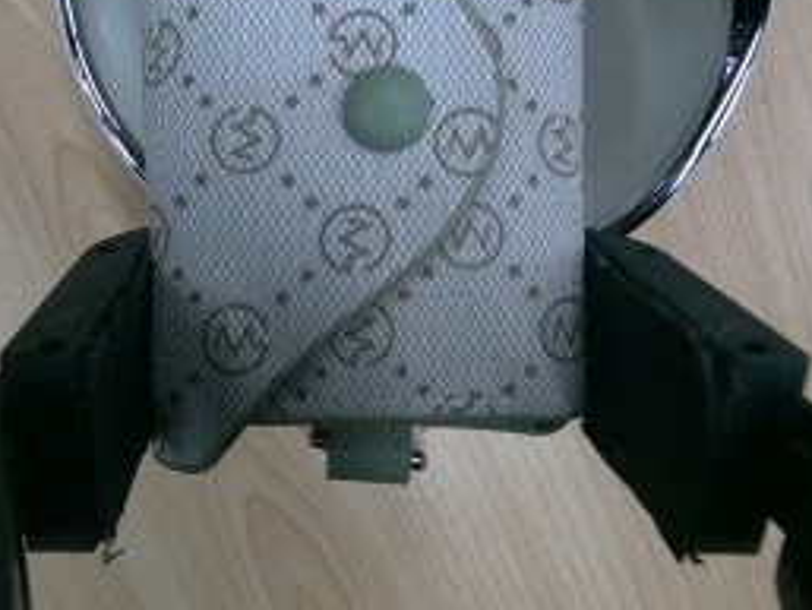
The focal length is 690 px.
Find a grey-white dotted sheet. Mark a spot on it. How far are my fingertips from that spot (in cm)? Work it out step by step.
Where the fingertips would meet: pixel (362, 270), depth ≈ 11.2 cm
Grey-white dotted sheet: pixel (371, 295), depth ≈ 8.3 cm
Ahead = object depth − fingertip depth = 8.3 − 11.2 = -2.9 cm
Right of the fingertips ≈ -0.1 cm
Down from the fingertips ≈ 0.1 cm
Distance = √(ahead² + right² + down²) = √((-2.9)² + (-0.1)² + 0.1²) = 2.9 cm
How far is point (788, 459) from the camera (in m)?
0.067
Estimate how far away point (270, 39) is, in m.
0.082
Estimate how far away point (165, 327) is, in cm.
8.7
